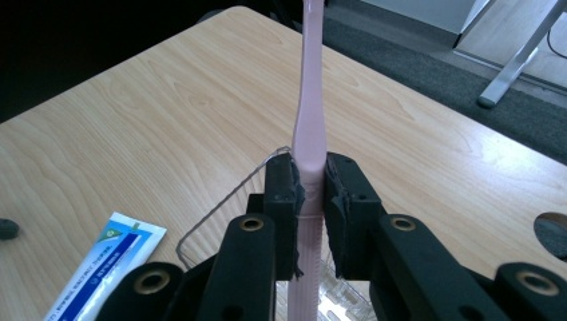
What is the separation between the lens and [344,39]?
58.60 inches

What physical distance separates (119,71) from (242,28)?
200mm

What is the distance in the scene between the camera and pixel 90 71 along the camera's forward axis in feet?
2.17

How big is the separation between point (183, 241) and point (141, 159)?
0.12m

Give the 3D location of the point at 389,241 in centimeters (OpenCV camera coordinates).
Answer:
(2.4, 1.8, 6.6)

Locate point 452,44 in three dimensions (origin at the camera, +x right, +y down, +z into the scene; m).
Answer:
(0.817, -0.558, 1.381)

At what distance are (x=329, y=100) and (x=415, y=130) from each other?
10.8 cm

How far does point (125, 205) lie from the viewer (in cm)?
29.5

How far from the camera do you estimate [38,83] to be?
597 mm

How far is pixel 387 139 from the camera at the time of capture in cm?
32.9

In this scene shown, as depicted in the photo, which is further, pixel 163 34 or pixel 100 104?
pixel 163 34

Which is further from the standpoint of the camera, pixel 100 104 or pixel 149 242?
pixel 100 104

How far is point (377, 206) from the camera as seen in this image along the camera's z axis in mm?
76

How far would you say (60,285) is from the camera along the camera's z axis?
253 mm

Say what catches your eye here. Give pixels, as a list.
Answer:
- pink toothbrush [309,100]
- small dark knob [7,228]

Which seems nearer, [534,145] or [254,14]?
[254,14]

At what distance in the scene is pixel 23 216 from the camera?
0.29 m

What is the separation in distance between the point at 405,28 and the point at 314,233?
170.1 centimetres
